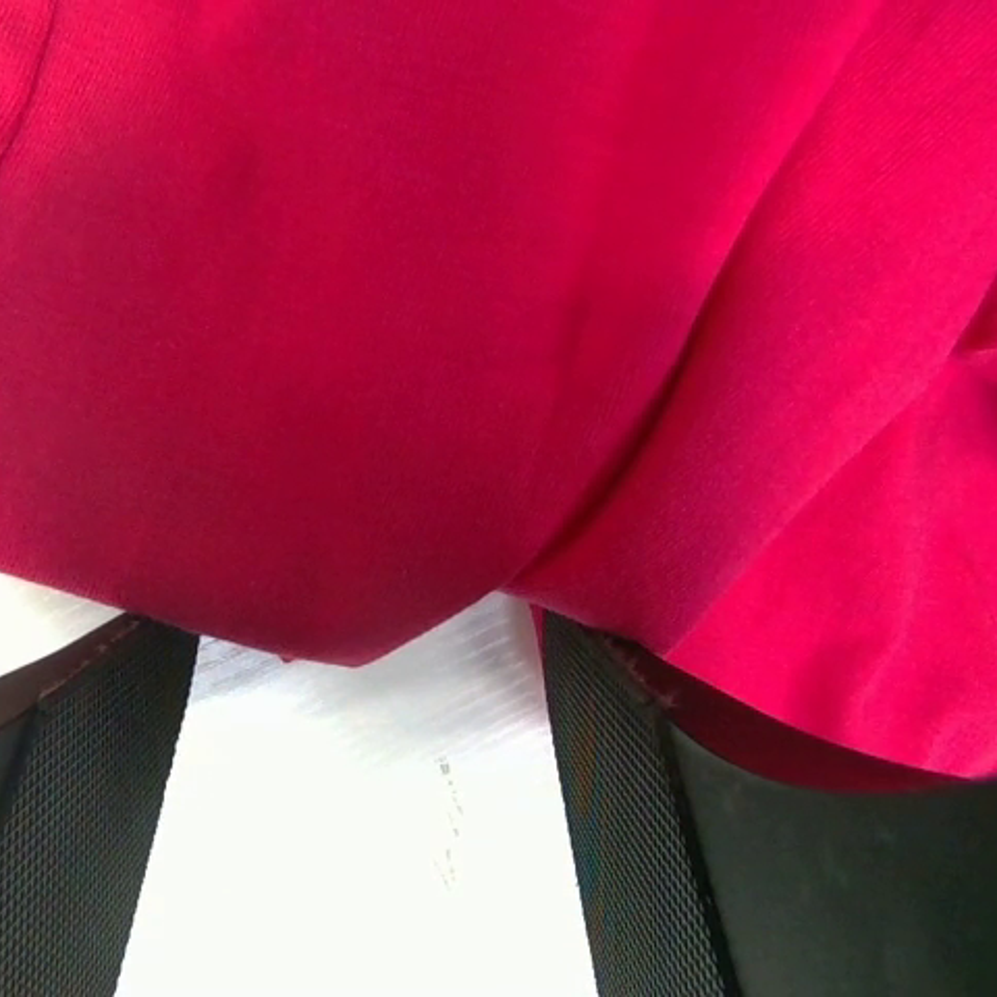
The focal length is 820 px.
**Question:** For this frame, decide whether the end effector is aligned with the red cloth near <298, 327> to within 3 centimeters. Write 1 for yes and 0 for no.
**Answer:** 0

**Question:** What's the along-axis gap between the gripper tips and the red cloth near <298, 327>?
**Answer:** The red cloth near <298, 327>: 6 millimeters.

